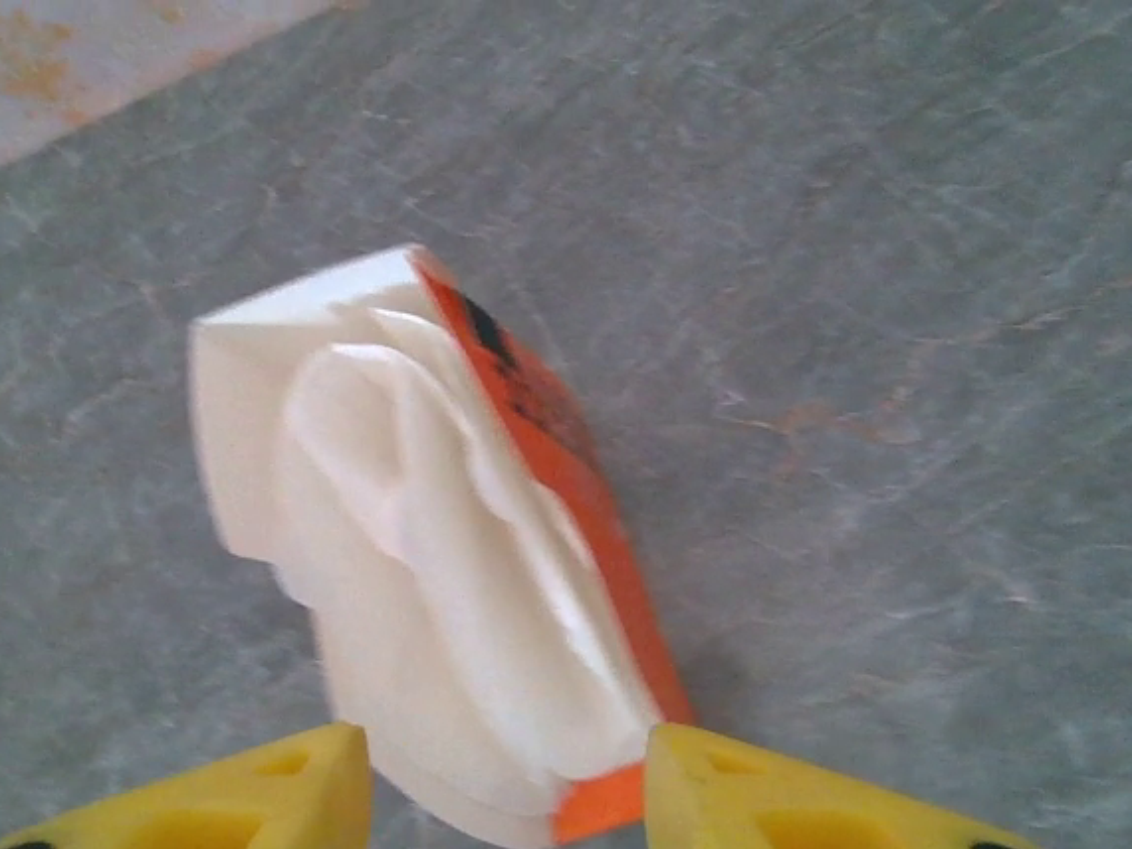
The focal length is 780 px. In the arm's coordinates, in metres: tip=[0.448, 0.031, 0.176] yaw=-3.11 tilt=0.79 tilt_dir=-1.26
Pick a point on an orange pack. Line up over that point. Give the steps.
Orange pack: pixel (439, 576)
Where the gripper would land: (600, 740)
Gap right in the picture ≈ -0.028 m
Gap up in the picture ≈ 0.031 m
Picture right, in the arm's axes = (cos(yaw), sin(yaw)) = (cos(-3.11), sin(-3.11)) = (-1.000, -0.032)
Picture up, in the arm's axes = (-sin(yaw), cos(yaw)) = (0.032, -1.000)
Move = gap right × picture right + gap up × picture up = -0.028 × (-1.000, -0.032) + 0.031 × (0.032, -1.000) = (0.029, -0.030) m
Target = tip + move = (0.448, 0.031) + (0.029, -0.030) = (0.477, 0.001) m
Distance to move = √(0.029² + (-0.030)²) = 0.042 m
Already lined up (within 0.02 m)? 0.042 ≥ 0.02, so no
